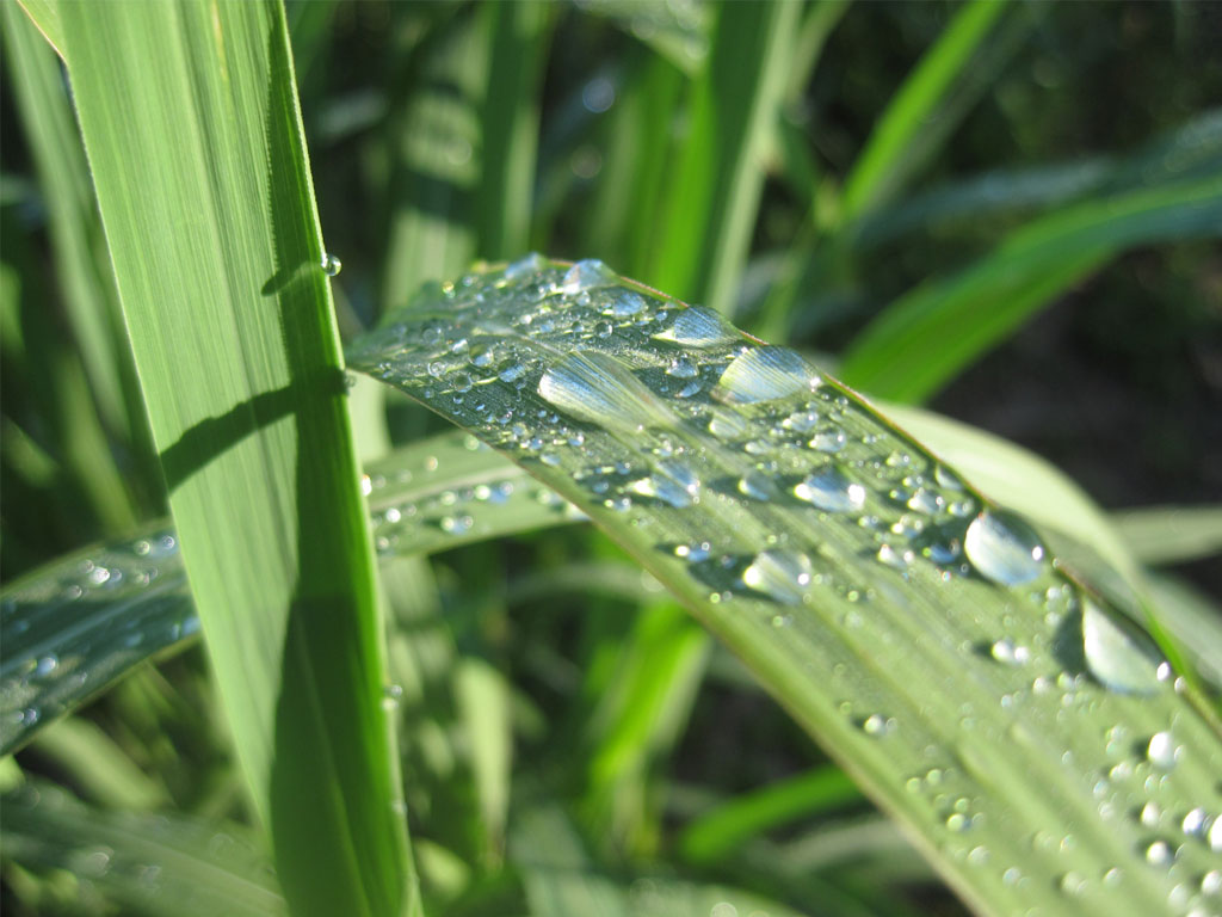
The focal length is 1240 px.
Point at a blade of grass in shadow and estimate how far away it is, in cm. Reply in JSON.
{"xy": [764, 811], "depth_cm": 13.8}
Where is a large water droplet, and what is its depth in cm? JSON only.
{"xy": [602, 392], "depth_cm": 6.1}
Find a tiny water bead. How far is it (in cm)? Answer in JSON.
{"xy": [765, 376], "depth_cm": 6.1}
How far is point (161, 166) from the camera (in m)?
0.056
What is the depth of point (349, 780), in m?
0.069
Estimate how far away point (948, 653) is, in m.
0.055
